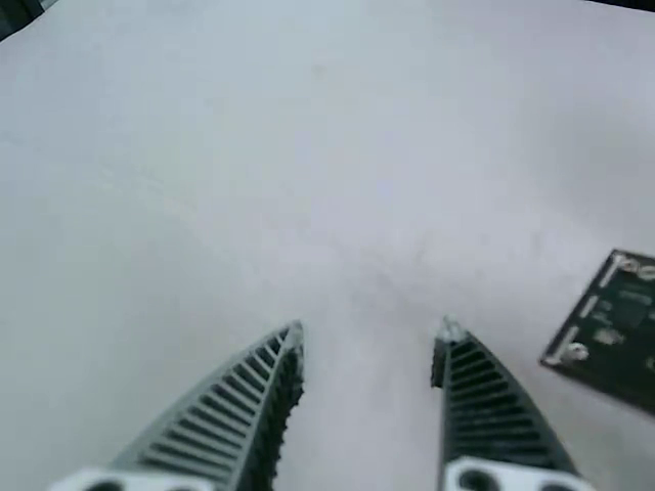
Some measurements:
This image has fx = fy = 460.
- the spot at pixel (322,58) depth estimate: 0.32 meters
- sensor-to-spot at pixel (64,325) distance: 0.22 meters
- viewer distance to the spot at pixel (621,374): 0.09 meters
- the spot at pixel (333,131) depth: 0.28 meters
